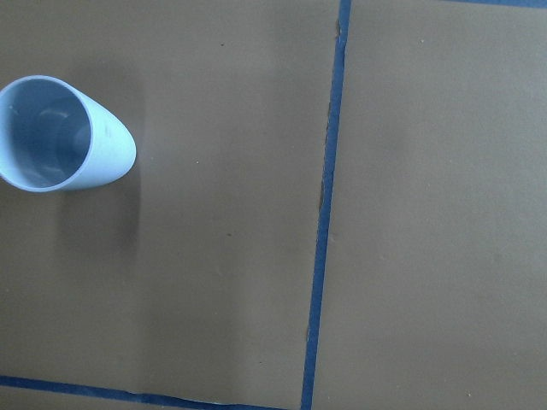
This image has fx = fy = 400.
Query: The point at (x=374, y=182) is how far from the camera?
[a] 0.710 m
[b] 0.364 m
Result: [b]
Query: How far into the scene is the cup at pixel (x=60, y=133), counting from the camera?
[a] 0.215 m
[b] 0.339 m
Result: [b]
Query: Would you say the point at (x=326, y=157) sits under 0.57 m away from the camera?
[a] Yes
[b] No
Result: [a]
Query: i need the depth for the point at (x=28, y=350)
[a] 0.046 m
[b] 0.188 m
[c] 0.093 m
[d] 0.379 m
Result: [d]
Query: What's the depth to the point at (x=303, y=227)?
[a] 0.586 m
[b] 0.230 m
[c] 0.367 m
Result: [c]
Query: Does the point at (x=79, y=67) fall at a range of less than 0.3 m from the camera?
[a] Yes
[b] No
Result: [b]
